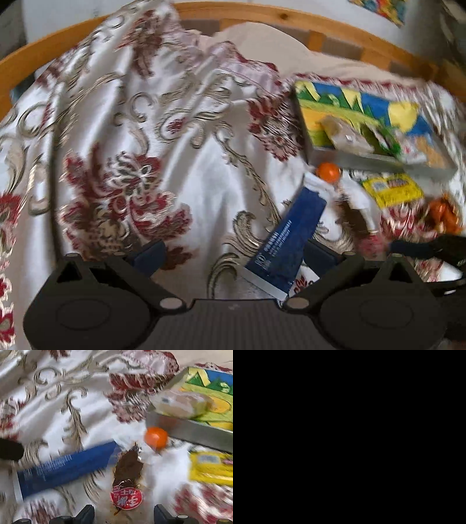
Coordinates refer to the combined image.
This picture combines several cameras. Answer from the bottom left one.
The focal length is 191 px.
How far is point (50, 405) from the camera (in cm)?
27.6
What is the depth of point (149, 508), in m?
0.178
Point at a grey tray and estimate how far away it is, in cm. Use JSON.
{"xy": [223, 438], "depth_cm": 22.0}
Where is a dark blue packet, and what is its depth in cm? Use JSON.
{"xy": [68, 469], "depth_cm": 21.1}
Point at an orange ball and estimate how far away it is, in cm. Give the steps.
Location: (156, 436)
Edges: (145, 433), (167, 443)
Size in pixels = √((167 − 145)² + (443 − 433)²) = 24 px
Real size ≈ 3.3 cm
Distance from the camera = focal length × real size ÷ size in pixels = 191 × 3.3 ÷ 24 = 26.3 cm
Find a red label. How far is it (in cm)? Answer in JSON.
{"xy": [126, 498], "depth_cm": 14.7}
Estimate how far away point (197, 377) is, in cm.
39.4
